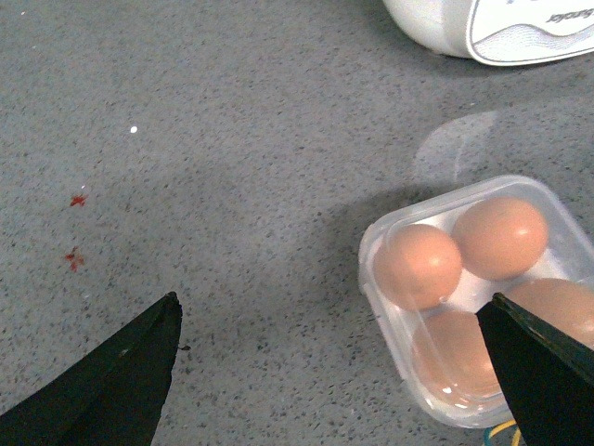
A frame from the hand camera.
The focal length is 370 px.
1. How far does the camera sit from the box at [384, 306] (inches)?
I'd say 7.2in.
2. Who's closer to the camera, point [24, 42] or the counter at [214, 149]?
The counter at [214, 149], it seems.
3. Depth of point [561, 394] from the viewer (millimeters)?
Depth: 74mm.
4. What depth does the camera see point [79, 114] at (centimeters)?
I'd say 30.5cm.
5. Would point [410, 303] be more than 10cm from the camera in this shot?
Yes.
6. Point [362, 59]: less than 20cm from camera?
No.
